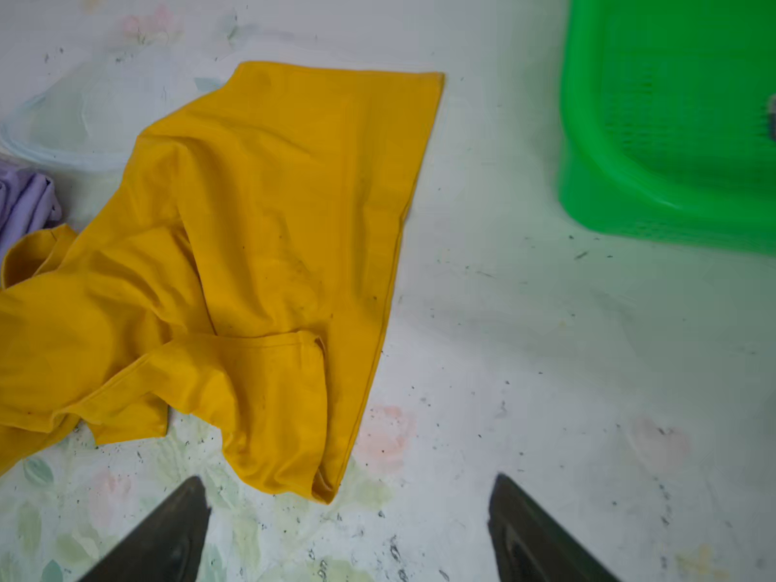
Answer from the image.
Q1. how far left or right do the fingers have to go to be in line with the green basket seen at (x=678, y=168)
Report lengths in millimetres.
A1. Probably 237 mm right.

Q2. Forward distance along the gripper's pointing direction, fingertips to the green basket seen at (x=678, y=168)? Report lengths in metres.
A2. 0.184 m in the pointing direction.

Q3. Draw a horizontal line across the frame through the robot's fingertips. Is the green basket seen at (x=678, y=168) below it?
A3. No.

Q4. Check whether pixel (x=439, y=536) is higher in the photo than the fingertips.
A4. No.

